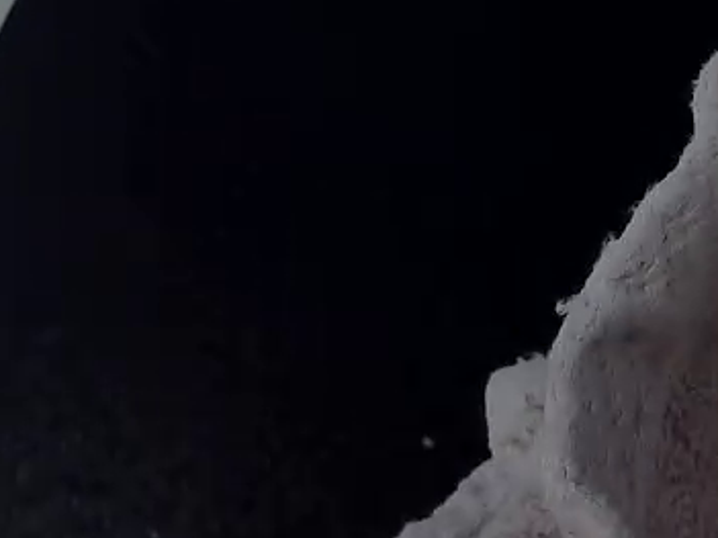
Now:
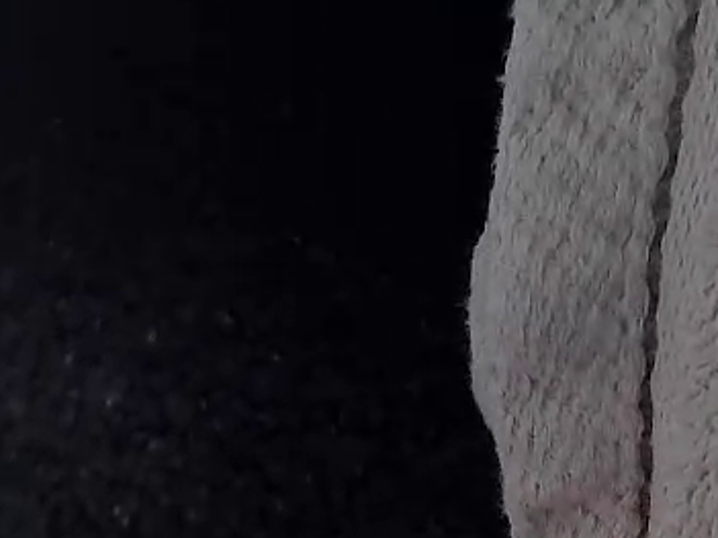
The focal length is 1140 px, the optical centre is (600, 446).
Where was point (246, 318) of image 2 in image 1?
[229, 521]
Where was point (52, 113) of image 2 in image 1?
[51, 323]
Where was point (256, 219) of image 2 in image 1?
[232, 438]
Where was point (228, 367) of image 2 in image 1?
out of view
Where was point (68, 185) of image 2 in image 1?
[71, 392]
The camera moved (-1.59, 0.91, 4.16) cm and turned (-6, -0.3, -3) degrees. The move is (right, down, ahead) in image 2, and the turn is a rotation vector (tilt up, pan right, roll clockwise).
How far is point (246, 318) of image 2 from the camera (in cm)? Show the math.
Same point in image 1: (229, 521)
Lens distortion: too large to triangulate
Depth by eye ≈ 17.5 cm
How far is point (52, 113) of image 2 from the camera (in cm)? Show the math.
Same point in image 1: (51, 323)
Lens distortion: too large to triangulate
Depth by eye ≈ 22.9 cm
